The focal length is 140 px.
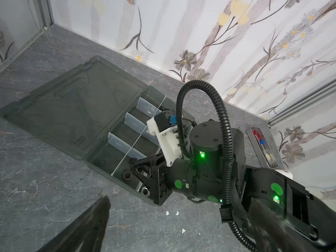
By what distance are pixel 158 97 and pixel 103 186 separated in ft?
1.000

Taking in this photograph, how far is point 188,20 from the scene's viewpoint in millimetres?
497

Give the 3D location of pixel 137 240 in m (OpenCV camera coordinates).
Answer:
(-0.068, 0.240, 0.324)

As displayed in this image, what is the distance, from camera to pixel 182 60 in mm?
614

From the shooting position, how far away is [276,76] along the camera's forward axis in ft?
2.122

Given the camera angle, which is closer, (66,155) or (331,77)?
(66,155)

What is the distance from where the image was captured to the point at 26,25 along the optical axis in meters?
0.463

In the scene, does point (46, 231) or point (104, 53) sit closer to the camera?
point (46, 231)

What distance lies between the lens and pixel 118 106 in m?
0.456

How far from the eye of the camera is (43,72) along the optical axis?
41.7cm

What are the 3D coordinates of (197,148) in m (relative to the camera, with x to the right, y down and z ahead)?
(0.038, 0.026, 0.172)

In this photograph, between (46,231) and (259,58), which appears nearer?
(46,231)

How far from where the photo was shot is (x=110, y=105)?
44.6 cm

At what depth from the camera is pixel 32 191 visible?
0.299 meters

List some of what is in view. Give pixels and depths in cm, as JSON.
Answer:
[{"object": "hinged lid", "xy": [77, 109], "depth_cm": 40.2}]

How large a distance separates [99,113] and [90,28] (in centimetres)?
33.7

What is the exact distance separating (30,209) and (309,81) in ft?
3.614

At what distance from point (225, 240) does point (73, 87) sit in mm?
602
